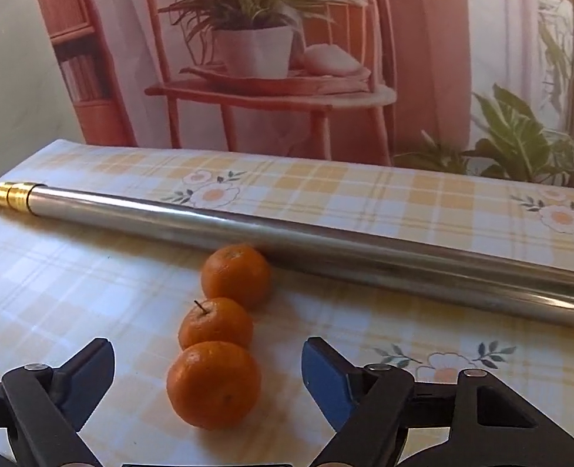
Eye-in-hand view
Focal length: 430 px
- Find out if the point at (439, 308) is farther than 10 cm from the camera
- yep
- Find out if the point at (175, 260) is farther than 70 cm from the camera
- nope
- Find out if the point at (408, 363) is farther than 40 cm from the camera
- nope
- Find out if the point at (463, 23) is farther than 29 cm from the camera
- yep
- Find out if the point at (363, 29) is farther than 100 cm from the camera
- nope
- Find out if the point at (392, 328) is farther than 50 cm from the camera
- nope
